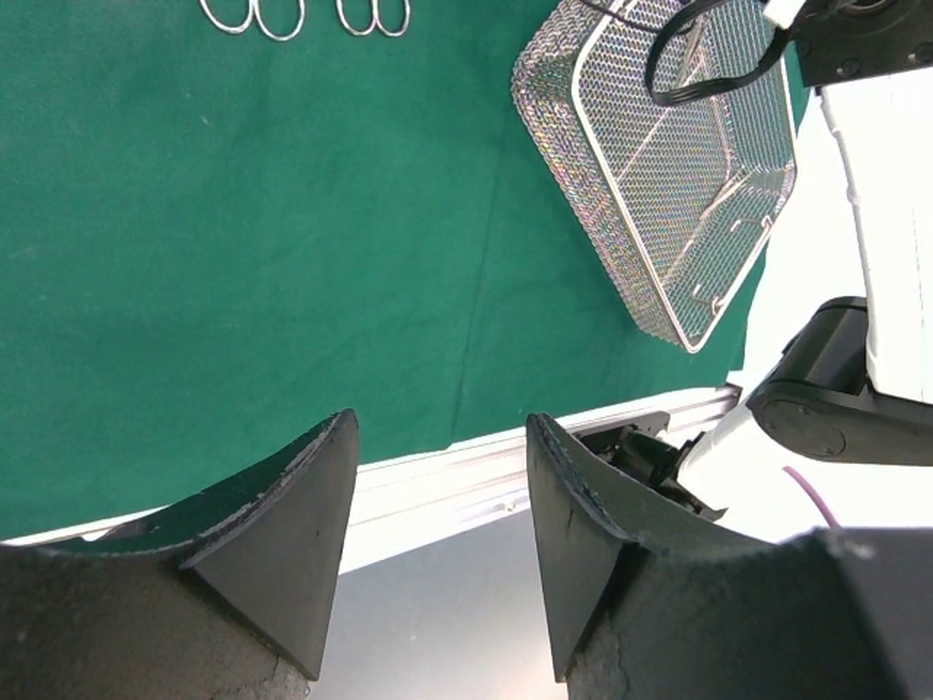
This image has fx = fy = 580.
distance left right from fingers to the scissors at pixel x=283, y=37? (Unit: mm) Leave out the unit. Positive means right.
-95
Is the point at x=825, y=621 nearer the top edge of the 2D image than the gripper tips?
no
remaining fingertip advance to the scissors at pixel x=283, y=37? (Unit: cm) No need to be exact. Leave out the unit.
24
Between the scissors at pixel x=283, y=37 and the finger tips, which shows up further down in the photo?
the finger tips
